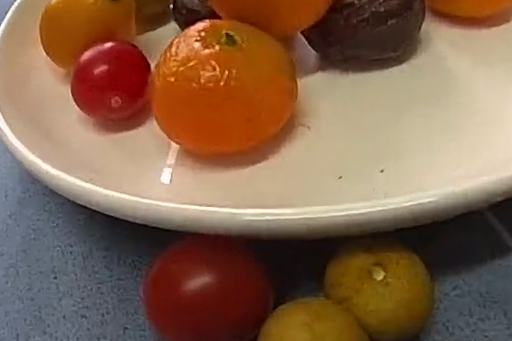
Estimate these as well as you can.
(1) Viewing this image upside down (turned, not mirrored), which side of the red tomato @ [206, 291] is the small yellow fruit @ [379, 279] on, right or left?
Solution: Left
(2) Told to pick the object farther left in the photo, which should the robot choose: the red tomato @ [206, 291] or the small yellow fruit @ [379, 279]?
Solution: The red tomato
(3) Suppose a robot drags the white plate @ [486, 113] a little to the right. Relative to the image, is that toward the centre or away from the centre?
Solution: Away from the centre
